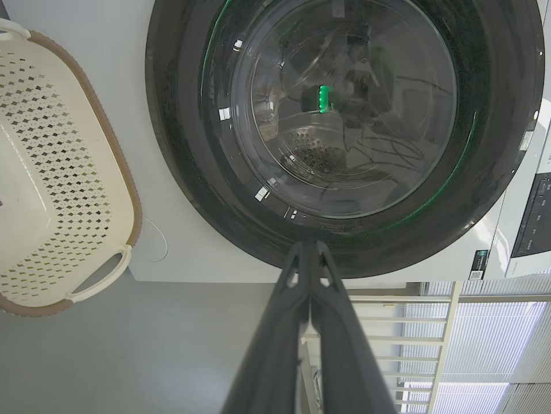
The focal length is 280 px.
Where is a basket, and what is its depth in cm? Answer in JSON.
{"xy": [45, 214], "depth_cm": 39.8}
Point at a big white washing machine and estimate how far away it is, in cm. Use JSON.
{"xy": [379, 125], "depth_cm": 36.9}
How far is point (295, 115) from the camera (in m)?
0.380
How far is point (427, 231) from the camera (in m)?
0.377
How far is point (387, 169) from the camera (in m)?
0.385
